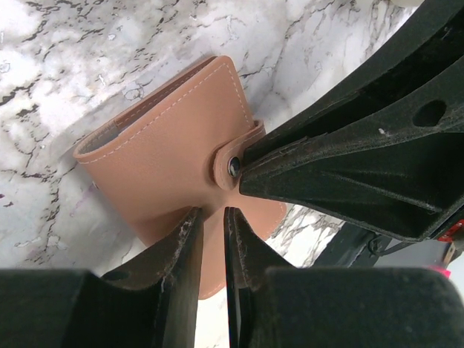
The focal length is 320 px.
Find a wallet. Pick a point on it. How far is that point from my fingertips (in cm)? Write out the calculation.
Where the fingertips would meet: at (215, 214), depth ≈ 14.9 cm
Wallet: at (159, 158), depth ≈ 12.6 cm
Ahead = object depth − fingertip depth = 12.6 − 14.9 = -2.3 cm
Right of the fingertips ≈ -2.1 cm
Down from the fingertips ≈ -2.5 cm
Straight-line distance = √(ahead² + right² + down²) = √((-2.3)² + (-2.1)² + (-2.5)²) = 4.0 cm
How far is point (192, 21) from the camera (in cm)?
13.8
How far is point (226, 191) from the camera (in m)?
0.155
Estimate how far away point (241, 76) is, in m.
0.167
